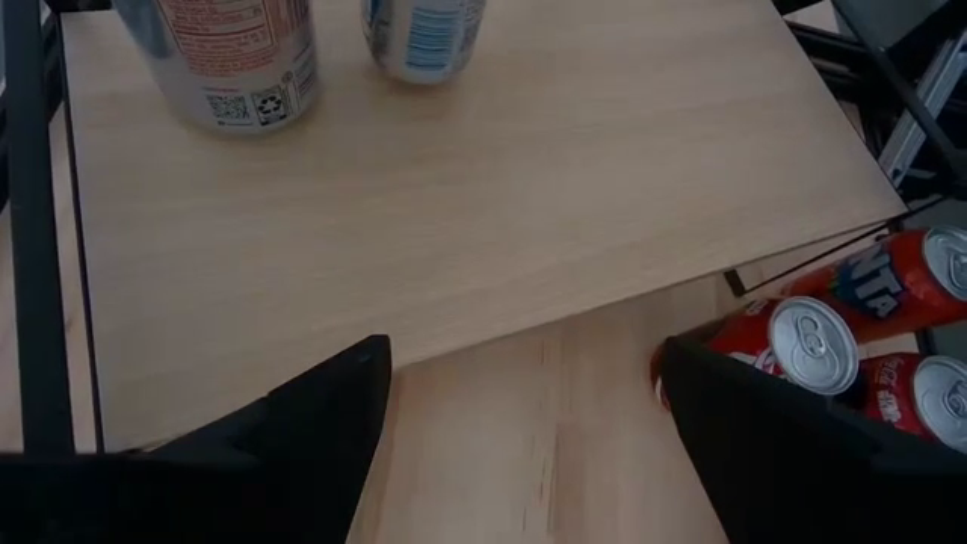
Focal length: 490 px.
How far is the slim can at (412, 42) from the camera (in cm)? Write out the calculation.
Physical span ≈ 4.6 cm
Edge pixels: (367, 42), (473, 42)
Span in the image = 473 - 367 = 106 px
Depth = focal length · physical span / span in the image = 490 · 4.6 / 106 = 21.3 cm
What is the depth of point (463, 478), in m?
0.32
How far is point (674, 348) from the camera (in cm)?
10.3
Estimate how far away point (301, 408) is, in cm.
7.0
